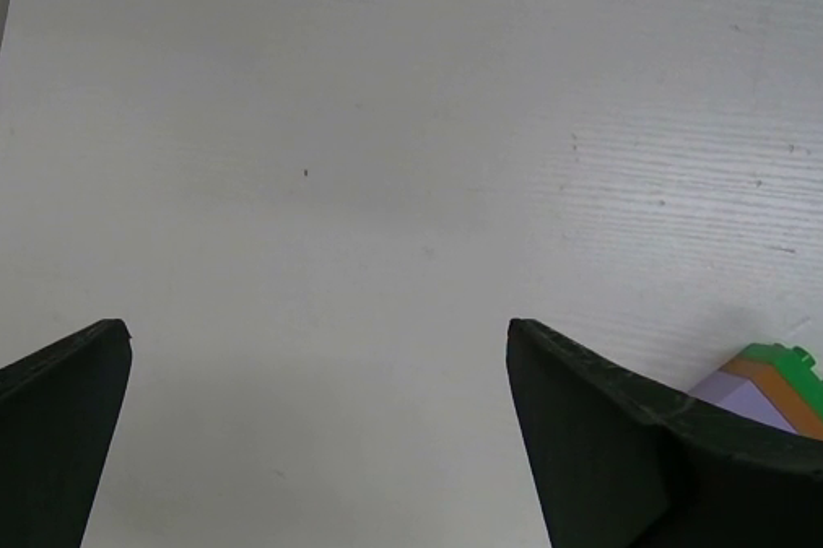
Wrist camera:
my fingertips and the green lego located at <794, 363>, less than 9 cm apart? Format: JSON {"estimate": false}
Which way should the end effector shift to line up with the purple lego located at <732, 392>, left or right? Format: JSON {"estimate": "right"}
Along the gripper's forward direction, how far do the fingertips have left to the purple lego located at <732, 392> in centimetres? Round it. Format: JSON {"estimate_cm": 3}
